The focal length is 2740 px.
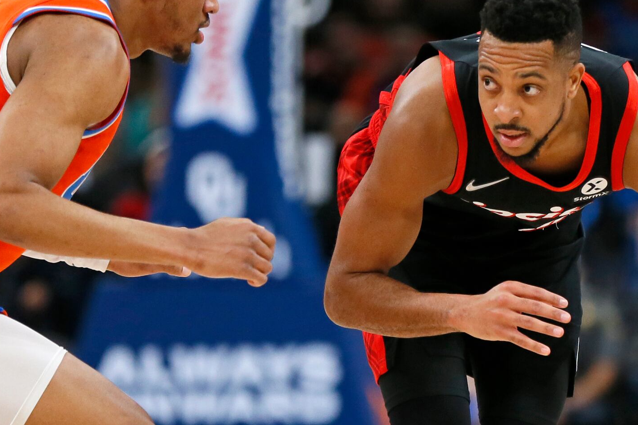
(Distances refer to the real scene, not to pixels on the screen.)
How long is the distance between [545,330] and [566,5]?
105 cm

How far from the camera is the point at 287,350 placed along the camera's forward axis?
48.0 ft

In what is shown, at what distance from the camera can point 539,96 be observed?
21.7 feet

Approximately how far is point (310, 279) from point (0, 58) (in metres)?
8.54

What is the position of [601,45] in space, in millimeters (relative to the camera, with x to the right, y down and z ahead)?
(2209, -1307, 21492)

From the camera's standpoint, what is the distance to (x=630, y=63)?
7450 millimetres

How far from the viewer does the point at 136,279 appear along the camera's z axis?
15038 mm

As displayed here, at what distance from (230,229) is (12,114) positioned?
55 centimetres

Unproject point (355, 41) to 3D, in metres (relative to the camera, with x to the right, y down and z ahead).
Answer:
(0.28, -1.31, 21.06)

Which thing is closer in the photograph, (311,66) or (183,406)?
(183,406)

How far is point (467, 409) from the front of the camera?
7.23m

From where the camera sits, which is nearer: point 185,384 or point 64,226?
point 64,226

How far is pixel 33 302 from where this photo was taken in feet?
52.9

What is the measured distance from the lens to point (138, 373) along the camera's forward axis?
1490 centimetres

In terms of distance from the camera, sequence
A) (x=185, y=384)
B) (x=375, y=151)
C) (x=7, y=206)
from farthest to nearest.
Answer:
1. (x=185, y=384)
2. (x=375, y=151)
3. (x=7, y=206)

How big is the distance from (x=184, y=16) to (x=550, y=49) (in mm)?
896

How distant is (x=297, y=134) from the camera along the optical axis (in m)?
16.8

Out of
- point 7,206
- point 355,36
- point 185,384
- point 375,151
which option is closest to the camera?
point 7,206

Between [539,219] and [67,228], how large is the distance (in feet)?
6.07

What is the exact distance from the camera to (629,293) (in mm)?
16336

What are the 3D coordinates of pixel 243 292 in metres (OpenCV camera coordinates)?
(-0.41, 0.43, 14.79)

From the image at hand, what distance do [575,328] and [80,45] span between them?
201 centimetres
